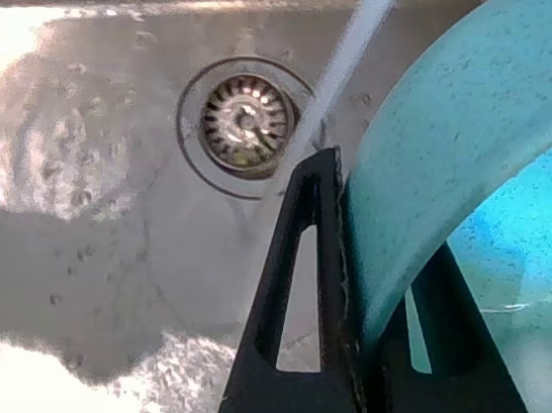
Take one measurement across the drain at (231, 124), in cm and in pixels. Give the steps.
Real size ≈ 10.1 cm
Opposite edges: (205, 180), (264, 59)
Size in pixels = √((264 − 205)² + (180 − 59)²) = 135 px
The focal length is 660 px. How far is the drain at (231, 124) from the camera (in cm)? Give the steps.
Distance from the camera = focal length × real size / size in pixels = 660 × 10.1 / 135 = 49.4 cm
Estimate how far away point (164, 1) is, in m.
0.48
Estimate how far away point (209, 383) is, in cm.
43.9
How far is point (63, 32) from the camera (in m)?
0.46
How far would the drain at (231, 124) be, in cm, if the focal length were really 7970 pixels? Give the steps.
Distance from the camera = focal length × real size / size in pixels = 7970 × 10.1 / 135 = 596.3 cm
